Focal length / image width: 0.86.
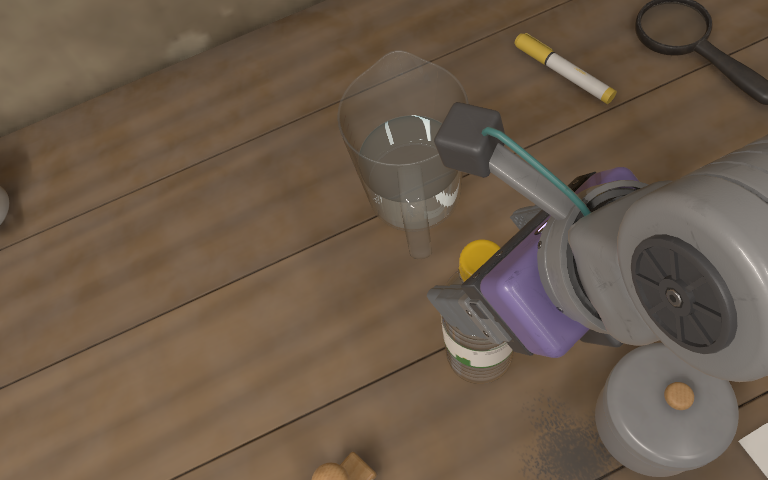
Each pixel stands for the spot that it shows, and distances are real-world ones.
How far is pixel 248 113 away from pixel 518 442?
0.49m

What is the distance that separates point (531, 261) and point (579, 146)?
0.46 metres

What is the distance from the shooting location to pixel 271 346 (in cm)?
66.9

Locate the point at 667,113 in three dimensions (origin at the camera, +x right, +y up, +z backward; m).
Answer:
(0.315, 0.140, -0.737)

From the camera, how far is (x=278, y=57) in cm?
84.3

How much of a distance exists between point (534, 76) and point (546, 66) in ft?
0.07

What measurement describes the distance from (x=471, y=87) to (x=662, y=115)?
0.21 m

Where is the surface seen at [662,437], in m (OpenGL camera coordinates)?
(0.215, -0.153, -0.513)

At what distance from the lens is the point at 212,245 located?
2.395 feet

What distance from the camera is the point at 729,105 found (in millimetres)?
732

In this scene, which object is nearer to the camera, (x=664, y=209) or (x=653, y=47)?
(x=664, y=209)

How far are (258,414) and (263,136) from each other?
1.076ft

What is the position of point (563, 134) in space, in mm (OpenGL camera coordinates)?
(200, 118, -741)

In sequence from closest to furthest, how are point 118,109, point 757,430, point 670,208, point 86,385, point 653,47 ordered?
point 670,208 < point 757,430 < point 86,385 < point 653,47 < point 118,109

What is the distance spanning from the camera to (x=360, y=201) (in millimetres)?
733

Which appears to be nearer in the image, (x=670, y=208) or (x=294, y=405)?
(x=670, y=208)

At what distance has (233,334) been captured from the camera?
68.0 centimetres

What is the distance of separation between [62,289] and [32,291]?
0.04 m

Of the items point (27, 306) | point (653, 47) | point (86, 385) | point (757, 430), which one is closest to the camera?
point (757, 430)

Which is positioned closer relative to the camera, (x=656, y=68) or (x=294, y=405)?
(x=294, y=405)

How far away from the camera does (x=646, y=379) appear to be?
533 mm

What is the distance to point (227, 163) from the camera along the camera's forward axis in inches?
30.61

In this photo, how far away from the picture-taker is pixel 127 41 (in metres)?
0.81
